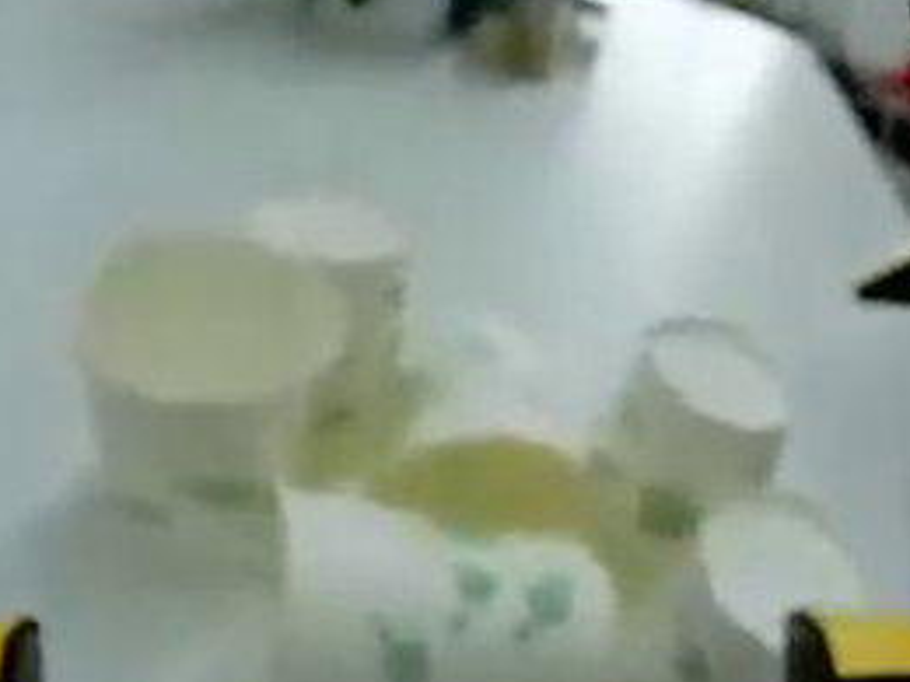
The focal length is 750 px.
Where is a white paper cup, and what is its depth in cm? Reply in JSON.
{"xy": [204, 337], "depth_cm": 18.7}
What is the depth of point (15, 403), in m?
0.257
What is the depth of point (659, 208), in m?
0.507
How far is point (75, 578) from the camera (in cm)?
20.3
